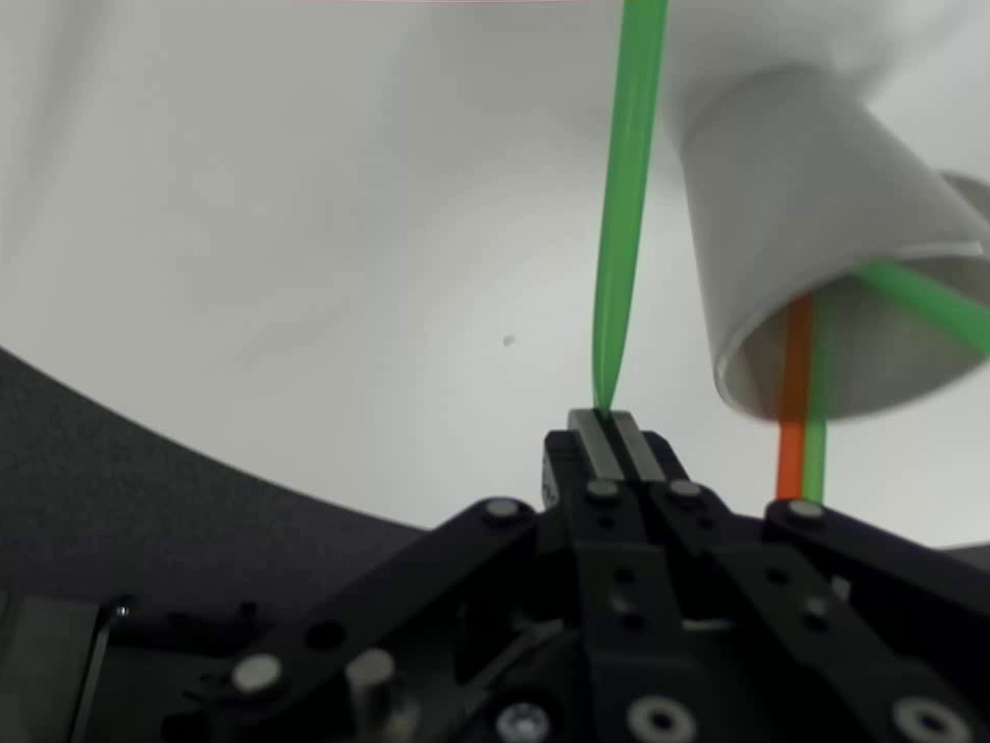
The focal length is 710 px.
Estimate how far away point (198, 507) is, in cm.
222.5
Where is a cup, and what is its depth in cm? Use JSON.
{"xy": [819, 199], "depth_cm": 19.8}
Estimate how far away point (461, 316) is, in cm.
35.5
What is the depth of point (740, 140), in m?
0.236
